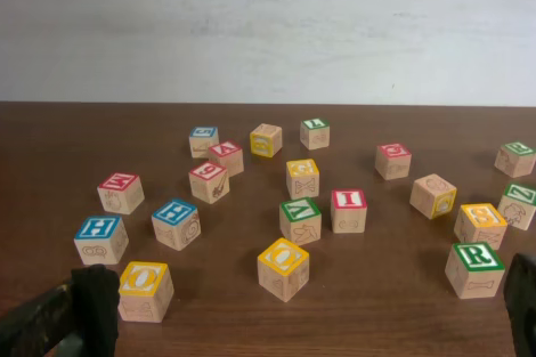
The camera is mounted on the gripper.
Would a left-to-right scan of this photo reach the block located at x=283, y=260 before the small green-faced cube located at x=517, y=208?
Yes.

If a scanner bar swept this photo starting at its right side, which would it pass over sooner, the small green-faced cube located at x=517, y=208 or the block located at x=283, y=260?
The small green-faced cube.

